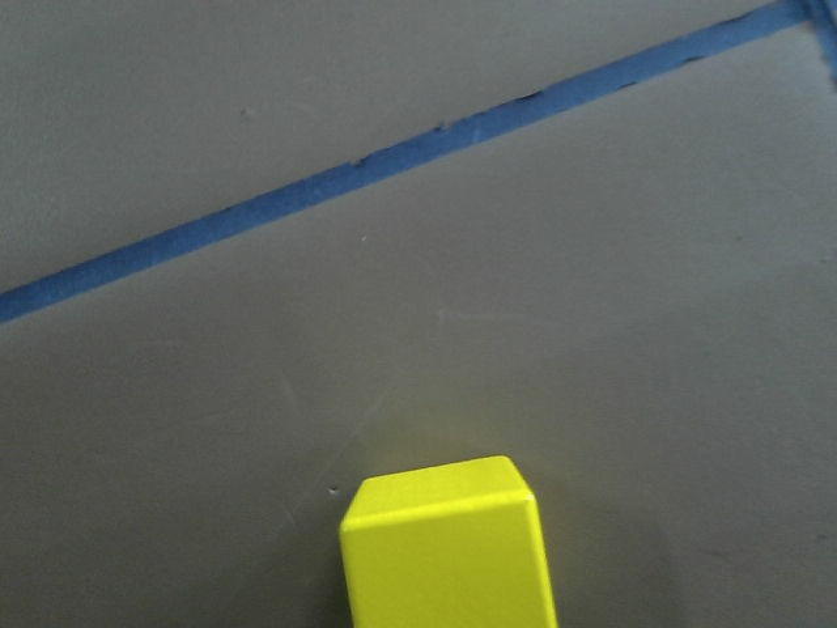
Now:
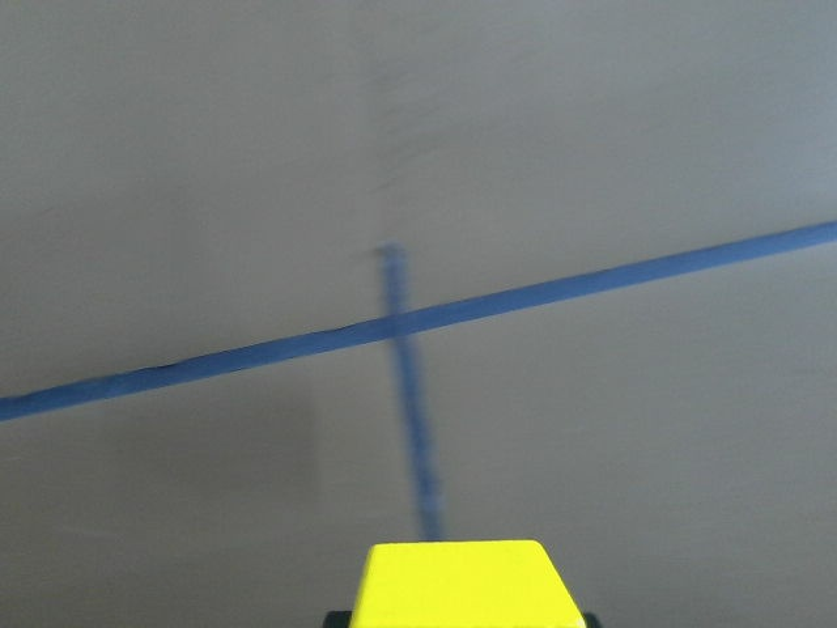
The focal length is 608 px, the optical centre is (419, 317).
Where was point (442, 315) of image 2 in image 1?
out of view
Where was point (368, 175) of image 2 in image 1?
out of view
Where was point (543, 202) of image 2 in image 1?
out of view
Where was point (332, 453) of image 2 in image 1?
out of view
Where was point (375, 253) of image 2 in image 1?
out of view
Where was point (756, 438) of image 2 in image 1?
out of view
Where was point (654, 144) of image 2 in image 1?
out of view
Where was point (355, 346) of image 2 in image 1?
out of view
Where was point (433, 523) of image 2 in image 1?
out of view
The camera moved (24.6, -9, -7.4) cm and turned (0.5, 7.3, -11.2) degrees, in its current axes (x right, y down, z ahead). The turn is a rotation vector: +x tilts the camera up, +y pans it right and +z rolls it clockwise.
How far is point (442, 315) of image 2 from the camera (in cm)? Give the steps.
In image 1: out of view, so can't triangulate
Estimated depth ≈ 30.7 cm
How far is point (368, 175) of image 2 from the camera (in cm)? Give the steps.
In image 1: out of view, so can't triangulate
Estimated depth ≈ 30.5 cm
